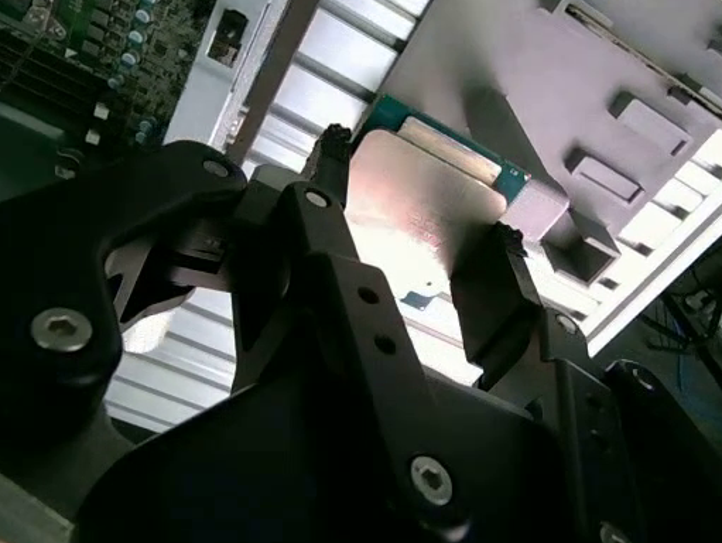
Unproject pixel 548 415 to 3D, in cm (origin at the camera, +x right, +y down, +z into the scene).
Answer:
(3.0, 2.3, 9.1)

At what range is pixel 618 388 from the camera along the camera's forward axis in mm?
108

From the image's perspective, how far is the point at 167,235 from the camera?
99 millimetres

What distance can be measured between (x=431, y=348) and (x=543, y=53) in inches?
10.71

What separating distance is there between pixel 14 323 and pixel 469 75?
1.143 feet

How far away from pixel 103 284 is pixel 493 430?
0.190 feet

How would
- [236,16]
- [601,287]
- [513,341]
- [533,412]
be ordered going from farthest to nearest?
[601,287]
[236,16]
[513,341]
[533,412]

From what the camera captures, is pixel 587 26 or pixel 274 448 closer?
pixel 274 448

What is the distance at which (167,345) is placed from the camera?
51.8 cm

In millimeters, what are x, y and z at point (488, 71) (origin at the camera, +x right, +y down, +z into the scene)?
(84, -132, 362)

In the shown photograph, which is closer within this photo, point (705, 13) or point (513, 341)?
point (513, 341)

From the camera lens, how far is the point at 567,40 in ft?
1.142

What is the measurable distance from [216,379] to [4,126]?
286 mm

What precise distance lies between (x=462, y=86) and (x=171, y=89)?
19.1cm

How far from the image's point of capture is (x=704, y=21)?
338 mm

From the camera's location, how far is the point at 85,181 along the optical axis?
0.086 meters

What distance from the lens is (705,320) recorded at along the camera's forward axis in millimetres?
1219

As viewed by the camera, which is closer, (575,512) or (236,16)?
(575,512)

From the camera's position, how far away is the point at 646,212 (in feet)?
1.407

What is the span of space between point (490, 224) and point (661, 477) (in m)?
0.073

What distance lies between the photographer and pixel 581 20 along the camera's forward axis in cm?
32.1

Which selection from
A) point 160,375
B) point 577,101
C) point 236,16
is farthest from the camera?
point 160,375

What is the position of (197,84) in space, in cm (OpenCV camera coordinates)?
(-6.1, -7.0, 20.7)
